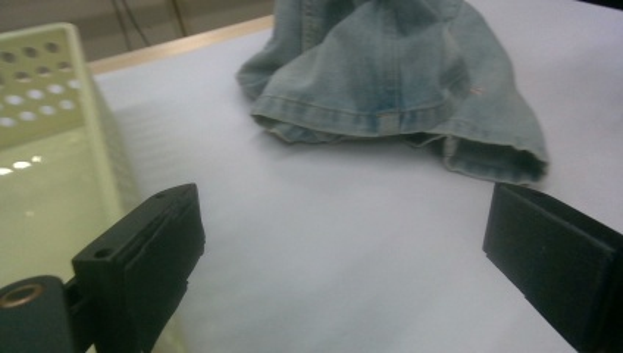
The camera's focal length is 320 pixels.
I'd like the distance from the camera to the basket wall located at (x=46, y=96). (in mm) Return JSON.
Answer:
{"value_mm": 269}
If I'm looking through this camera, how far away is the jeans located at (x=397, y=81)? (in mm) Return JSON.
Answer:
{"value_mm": 231}
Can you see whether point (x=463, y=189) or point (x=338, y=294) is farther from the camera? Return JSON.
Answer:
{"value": "point (x=463, y=189)"}
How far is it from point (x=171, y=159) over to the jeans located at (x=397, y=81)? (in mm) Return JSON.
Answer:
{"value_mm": 187}
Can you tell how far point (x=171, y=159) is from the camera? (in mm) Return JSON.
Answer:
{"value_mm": 259}
